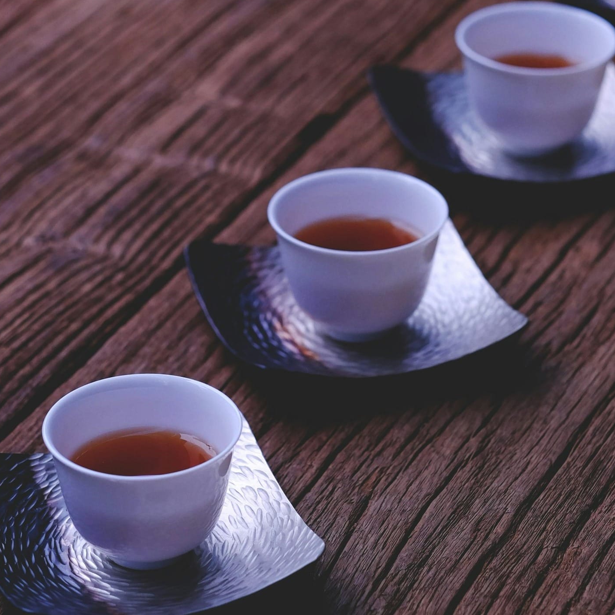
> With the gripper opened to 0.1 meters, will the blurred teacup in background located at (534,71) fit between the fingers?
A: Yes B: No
A
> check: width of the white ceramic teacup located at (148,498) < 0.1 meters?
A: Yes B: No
A
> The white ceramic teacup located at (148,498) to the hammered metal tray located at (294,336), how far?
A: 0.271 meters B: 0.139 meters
B
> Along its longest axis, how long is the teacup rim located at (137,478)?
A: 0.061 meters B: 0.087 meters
A
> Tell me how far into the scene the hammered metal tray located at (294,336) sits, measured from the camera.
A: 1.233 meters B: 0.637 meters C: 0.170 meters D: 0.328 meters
B
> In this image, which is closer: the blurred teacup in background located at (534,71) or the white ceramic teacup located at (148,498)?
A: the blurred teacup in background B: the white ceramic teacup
B
